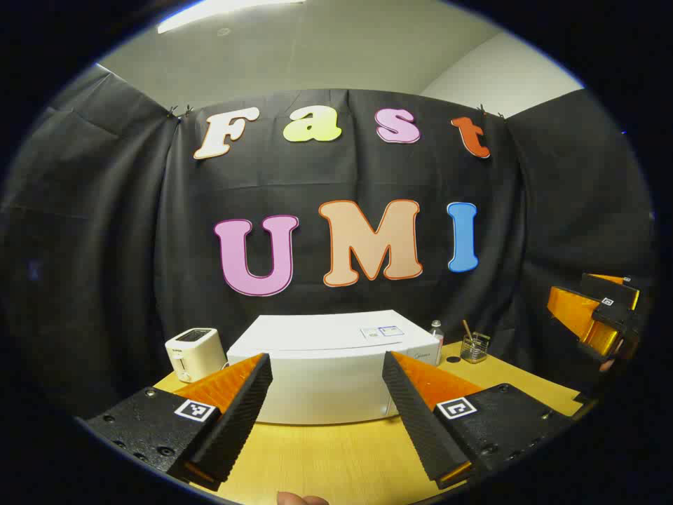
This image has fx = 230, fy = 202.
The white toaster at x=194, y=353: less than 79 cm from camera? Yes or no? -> Yes
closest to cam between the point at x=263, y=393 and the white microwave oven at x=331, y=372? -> I'd say the point at x=263, y=393.
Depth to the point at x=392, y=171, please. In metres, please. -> Estimated at 0.76 m.
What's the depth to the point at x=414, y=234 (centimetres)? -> I'd estimate 75 cm.
